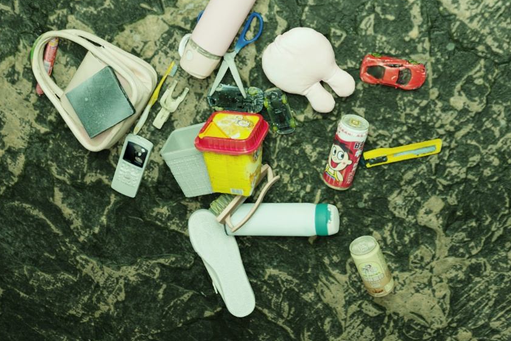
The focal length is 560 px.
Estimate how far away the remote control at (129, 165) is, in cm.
116.5
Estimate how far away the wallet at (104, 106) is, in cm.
100.8
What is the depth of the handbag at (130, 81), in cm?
105.7
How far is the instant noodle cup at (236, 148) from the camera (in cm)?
100.0
